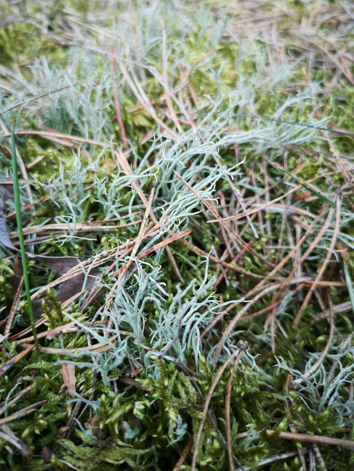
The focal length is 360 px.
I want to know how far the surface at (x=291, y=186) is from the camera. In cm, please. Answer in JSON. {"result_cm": 13.2}
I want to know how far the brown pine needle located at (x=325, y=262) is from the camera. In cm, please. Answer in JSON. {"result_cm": 12.0}
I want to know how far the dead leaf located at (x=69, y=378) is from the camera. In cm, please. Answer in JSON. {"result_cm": 9.4}
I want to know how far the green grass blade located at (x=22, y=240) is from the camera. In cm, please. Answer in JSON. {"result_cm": 9.7}
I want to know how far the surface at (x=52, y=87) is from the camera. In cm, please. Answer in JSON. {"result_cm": 13.4}
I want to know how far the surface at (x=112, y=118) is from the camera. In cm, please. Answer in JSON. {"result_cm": 13.7}
